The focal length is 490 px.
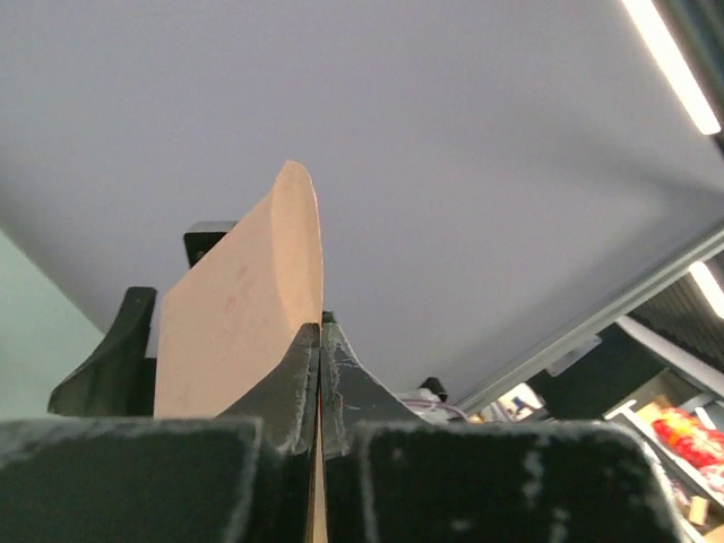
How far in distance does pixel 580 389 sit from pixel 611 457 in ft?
3.41

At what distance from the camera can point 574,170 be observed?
79.2 centimetres

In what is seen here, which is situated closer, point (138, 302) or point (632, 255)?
point (138, 302)

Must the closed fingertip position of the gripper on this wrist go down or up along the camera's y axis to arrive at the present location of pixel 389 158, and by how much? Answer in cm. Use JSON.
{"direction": "up", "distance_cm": 19.5}

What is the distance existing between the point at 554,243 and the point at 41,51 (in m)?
0.85

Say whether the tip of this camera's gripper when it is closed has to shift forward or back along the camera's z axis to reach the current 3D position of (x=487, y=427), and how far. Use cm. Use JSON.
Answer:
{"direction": "back", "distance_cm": 11.4}

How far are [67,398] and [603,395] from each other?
93.0 cm

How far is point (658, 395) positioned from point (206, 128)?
548.8 cm

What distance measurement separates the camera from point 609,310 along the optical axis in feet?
2.76

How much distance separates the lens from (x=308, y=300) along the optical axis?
0.424ft

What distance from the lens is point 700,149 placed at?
2.616ft

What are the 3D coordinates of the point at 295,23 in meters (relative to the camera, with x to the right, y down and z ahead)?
(-0.098, -0.363, 0.702)

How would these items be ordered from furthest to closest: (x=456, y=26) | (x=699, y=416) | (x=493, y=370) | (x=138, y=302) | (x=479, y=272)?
(x=699, y=416) → (x=493, y=370) → (x=479, y=272) → (x=456, y=26) → (x=138, y=302)

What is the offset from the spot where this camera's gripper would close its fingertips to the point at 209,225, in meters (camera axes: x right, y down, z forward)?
(-0.111, -0.056, 0.235)

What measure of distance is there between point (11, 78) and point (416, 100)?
0.61 m

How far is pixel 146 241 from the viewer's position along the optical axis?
773 mm

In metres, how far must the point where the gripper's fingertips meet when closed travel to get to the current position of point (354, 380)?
0.05

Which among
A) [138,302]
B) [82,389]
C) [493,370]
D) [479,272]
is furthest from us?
[493,370]

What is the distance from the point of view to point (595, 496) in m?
0.03

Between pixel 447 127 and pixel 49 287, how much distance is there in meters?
0.65

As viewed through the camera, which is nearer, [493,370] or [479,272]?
[479,272]

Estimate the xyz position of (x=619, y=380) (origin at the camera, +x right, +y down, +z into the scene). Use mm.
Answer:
(476, 203, 936)

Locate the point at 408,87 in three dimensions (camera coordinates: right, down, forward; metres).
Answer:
(0.069, -0.277, 0.738)

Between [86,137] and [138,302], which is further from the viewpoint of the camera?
[86,137]

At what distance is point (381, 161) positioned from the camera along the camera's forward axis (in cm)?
76.5

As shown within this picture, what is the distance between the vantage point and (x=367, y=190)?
77.7 centimetres

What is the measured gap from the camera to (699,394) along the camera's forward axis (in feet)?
15.83
